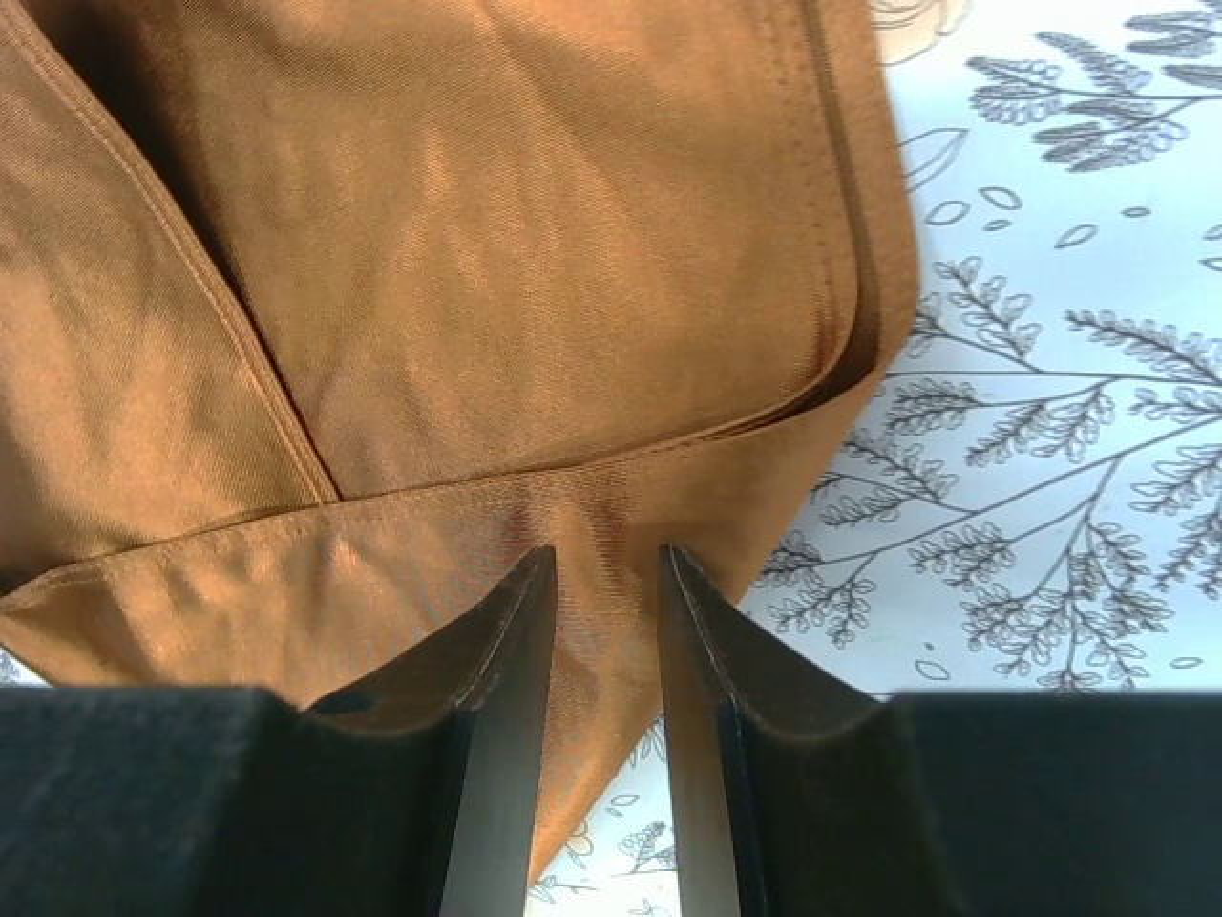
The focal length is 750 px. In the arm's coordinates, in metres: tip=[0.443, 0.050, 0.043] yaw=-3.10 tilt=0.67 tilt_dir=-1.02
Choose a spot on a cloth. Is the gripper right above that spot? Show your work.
Cloth: pixel (396, 295)
Where the gripper would land: (643, 523)
Error right in the image: about -0.064 m
Error up in the image: about 0.049 m
Image right, in the arm's axes = (cos(yaw), sin(yaw)) = (cos(-3.10), sin(-3.10)) = (-0.999, -0.042)
Image up, in the arm's axes = (-sin(yaw), cos(yaw)) = (0.042, -0.999)
Move = error right * image right + error up * image up = -0.064 * (-0.999, -0.042) + 0.049 * (0.042, -0.999) = (0.066, -0.046) m
Target = tip + move = (0.443, 0.050) + (0.066, -0.046) = (0.509, 0.004) m
Length of the move = sqrt(0.066^2 + (-0.046)^2) = 0.080 m
Lined up (within 0.02 m)? 0.080 >= 0.02, so no
